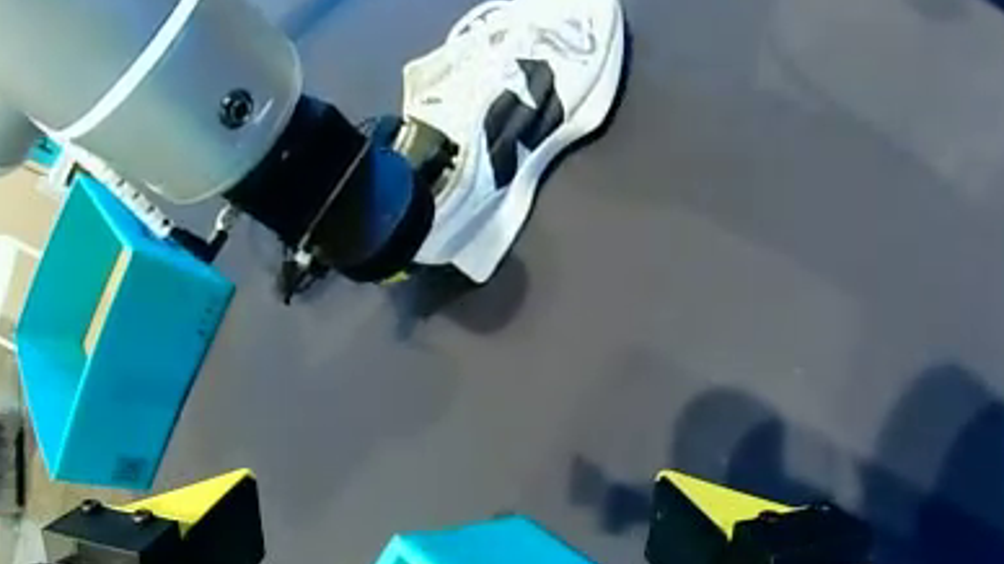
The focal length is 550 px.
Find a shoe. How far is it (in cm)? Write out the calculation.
Pixel: (523, 78)
Opposite edges: (427, 54), (561, 153)
Apparent span = √((561 - 427)² + (153 - 54)²) = 167 px
True span ≈ 12.7 cm
Depth = focal length · true span / apparent span = 550 · 12.7 / 167 = 41.8 cm
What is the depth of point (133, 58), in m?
0.158
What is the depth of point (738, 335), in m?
0.323
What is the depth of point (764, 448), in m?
0.292
